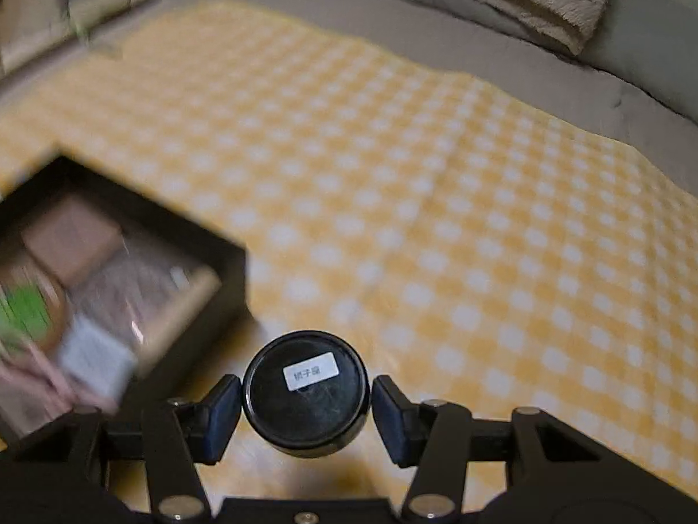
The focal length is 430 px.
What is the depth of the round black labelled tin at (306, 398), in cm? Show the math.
Actual size ≈ 4.5 cm
Edges: (306, 330), (306, 458)
Size in the image = 458 − 330 = 128 px
Depth = focal length × actual size ÷ size in the image = 430 × 4.5 ÷ 128 = 15.1 cm
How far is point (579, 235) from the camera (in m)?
0.358
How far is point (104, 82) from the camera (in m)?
0.462
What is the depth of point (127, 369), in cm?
24.0
